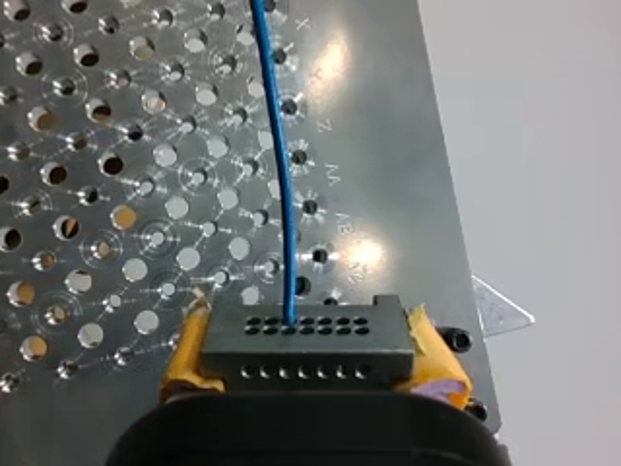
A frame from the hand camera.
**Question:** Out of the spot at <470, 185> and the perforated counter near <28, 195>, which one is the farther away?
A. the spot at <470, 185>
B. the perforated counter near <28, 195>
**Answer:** A.

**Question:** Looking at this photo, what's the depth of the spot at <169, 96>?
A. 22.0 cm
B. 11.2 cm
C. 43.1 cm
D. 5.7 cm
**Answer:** A.

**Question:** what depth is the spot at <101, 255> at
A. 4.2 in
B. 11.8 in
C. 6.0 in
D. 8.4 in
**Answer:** D.

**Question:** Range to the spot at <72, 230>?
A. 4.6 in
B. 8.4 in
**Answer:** B.

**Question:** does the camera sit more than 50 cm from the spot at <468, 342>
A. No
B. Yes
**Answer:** A.

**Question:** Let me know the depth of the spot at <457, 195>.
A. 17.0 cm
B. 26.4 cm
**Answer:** B.

